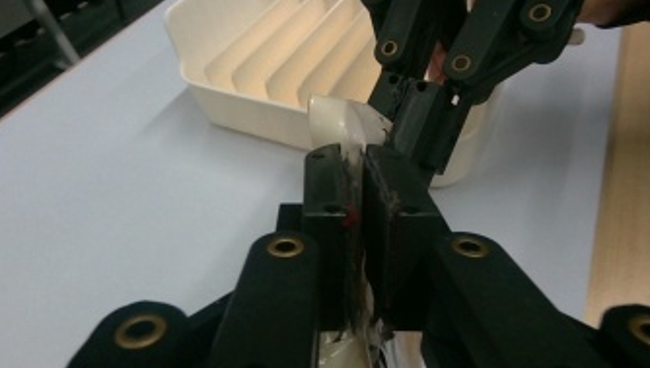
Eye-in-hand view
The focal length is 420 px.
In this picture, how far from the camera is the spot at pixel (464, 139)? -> Around 233 millimeters.
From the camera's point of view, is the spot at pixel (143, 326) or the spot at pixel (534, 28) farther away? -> The spot at pixel (534, 28).
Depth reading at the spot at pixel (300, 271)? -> Around 63 millimeters.
